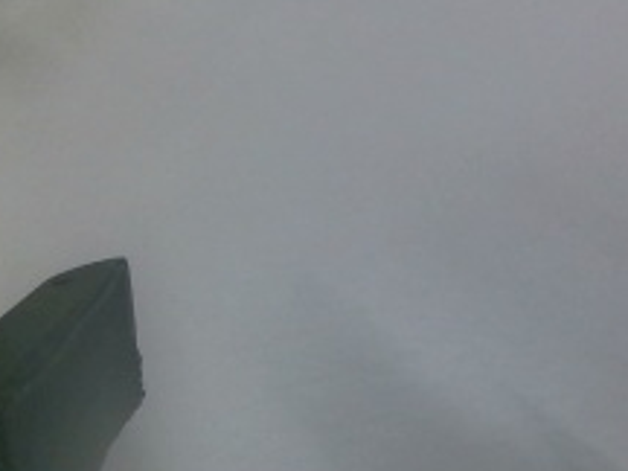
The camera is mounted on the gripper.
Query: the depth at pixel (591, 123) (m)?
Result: 0.181 m
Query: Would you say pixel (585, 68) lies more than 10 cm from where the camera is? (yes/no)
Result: yes
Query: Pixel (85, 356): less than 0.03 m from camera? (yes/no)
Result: no
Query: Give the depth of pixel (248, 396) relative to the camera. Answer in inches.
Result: 5.8 in
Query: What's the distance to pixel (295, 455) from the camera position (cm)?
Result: 13.6 cm
